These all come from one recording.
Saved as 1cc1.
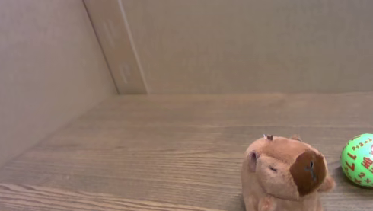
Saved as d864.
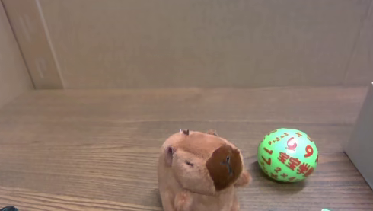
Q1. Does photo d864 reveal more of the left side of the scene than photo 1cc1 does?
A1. no

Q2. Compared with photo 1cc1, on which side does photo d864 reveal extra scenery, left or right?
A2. right

